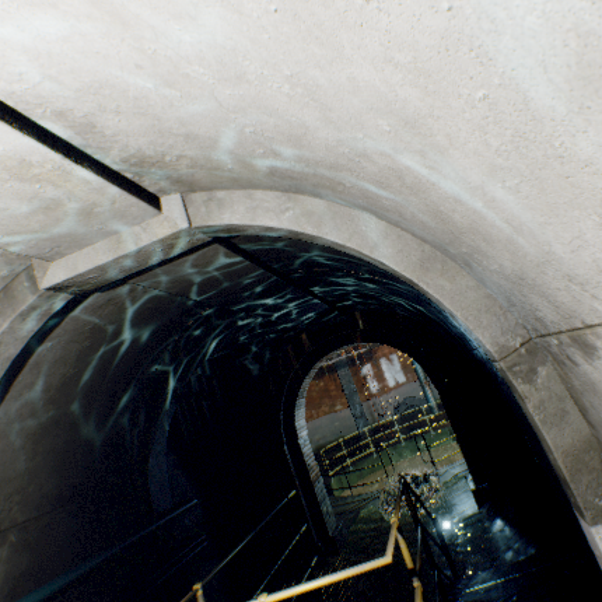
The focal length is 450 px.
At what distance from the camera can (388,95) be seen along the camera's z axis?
1.23m

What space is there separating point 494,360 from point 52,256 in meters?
2.78

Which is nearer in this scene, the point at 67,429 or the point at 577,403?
the point at 577,403

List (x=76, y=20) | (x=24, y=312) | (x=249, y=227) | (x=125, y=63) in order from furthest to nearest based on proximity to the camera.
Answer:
(x=24, y=312)
(x=249, y=227)
(x=125, y=63)
(x=76, y=20)

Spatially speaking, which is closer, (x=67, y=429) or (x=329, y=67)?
(x=329, y=67)

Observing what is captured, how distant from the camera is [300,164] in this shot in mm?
2228

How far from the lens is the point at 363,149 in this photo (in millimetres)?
1707

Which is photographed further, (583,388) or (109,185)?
(109,185)

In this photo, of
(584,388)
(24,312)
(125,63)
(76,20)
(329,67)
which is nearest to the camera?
(329,67)

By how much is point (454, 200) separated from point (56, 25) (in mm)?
1428

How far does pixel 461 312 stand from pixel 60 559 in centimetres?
440

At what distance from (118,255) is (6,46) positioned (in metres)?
1.46

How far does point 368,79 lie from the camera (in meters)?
1.21

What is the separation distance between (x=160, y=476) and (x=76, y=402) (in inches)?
79.4

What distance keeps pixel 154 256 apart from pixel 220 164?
98cm

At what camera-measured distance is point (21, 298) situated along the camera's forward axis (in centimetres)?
319

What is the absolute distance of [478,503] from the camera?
852 centimetres

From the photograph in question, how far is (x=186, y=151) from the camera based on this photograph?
2388mm

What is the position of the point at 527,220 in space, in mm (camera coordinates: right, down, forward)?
(688, -243, 1282)

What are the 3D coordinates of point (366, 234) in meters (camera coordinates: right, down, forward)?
(0.40, -0.39, 2.61)

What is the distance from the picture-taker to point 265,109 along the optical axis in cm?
176

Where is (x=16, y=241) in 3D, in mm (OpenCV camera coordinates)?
(-1573, -333, 2744)

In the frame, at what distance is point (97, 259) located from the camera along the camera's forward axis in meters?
3.03
